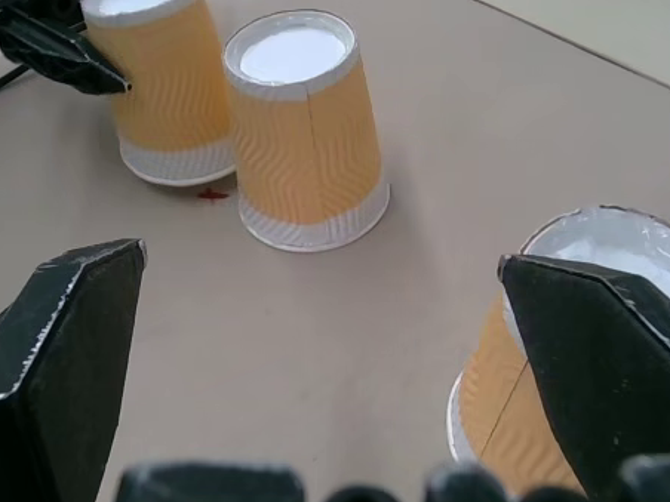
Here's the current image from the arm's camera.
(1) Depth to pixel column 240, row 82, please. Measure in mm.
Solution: That's 227 mm.
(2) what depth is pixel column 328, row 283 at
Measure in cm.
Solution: 27 cm, roughly.
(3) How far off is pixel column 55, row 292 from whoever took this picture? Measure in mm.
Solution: It's roughly 68 mm from the lens.
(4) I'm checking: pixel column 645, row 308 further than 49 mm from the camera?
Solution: yes
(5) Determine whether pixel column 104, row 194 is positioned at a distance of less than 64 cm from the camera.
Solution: yes
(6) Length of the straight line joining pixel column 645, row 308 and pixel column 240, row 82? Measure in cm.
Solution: Roughly 18 cm in a straight line.
